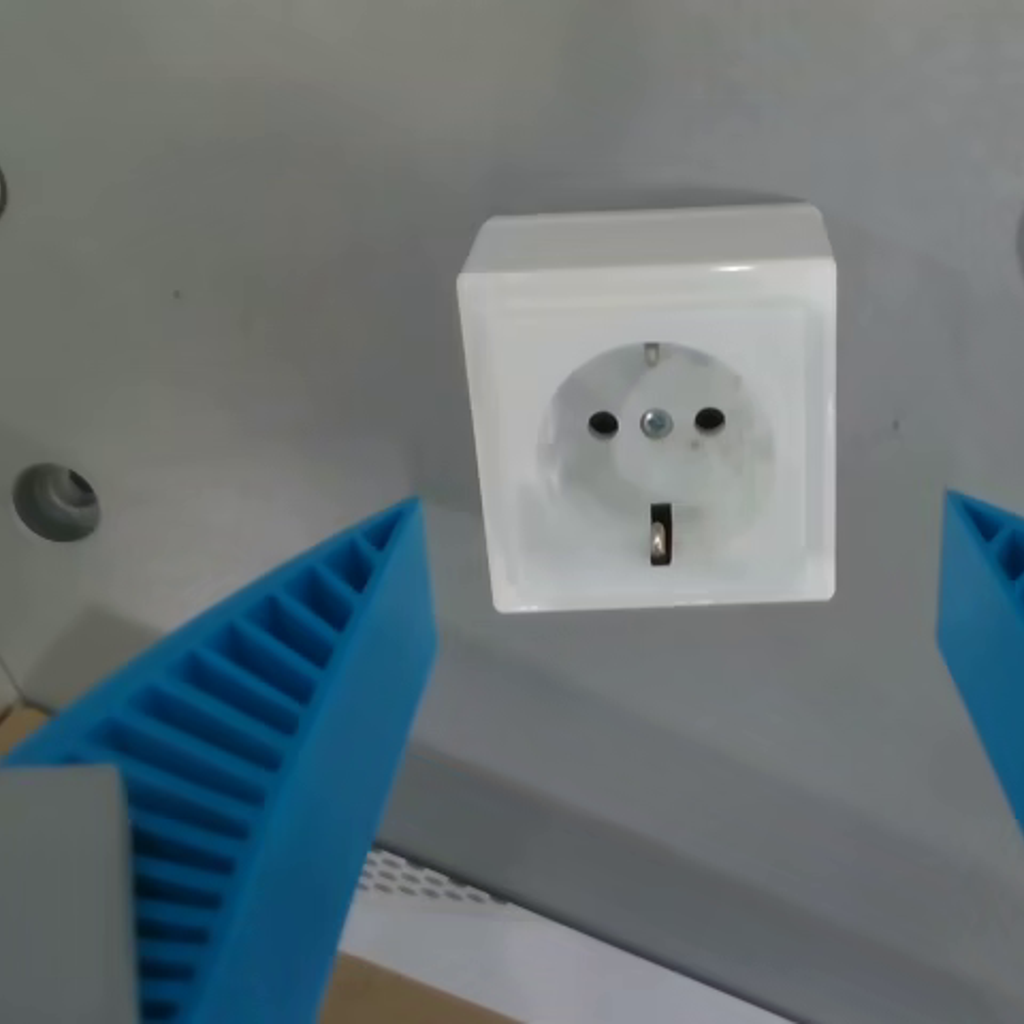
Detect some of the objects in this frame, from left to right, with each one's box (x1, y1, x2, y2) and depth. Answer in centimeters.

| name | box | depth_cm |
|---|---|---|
| white perforated panel | [356, 849, 527, 917] | 29.7 |
| white power socket | [459, 205, 836, 612] | 22.8 |

